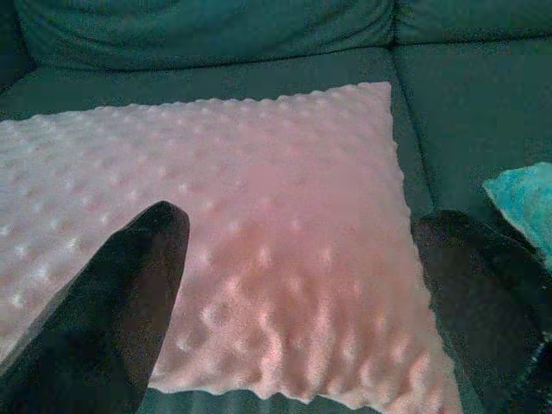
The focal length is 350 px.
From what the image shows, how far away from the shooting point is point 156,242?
0.08 metres

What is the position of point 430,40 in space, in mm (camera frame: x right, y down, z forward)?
(207, -217, 472)

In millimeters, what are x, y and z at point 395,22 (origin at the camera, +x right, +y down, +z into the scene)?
(156, -236, 461)

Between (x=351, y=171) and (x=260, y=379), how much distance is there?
111mm

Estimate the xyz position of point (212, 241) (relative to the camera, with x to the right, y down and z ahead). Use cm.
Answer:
(-2.8, 1.7, 15.2)

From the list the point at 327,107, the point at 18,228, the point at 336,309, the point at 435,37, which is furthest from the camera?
the point at 435,37

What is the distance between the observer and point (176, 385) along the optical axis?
0.14 meters

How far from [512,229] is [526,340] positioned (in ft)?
0.80

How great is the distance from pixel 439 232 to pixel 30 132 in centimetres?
27.5

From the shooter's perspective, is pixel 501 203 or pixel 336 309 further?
pixel 501 203

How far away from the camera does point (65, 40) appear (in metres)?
0.46

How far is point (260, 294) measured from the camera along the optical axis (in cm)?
13.9

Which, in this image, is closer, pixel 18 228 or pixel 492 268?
pixel 492 268

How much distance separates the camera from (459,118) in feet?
1.20

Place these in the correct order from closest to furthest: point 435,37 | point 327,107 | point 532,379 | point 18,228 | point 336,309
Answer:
point 532,379
point 336,309
point 18,228
point 327,107
point 435,37

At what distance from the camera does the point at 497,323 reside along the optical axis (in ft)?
0.22

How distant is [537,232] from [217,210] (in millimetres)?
207

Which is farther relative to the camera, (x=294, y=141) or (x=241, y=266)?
(x=294, y=141)

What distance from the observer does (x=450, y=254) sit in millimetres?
85

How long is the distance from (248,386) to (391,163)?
0.14 m

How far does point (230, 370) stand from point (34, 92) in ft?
1.62

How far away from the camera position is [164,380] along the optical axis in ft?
0.47

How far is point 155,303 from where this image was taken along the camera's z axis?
7.6cm
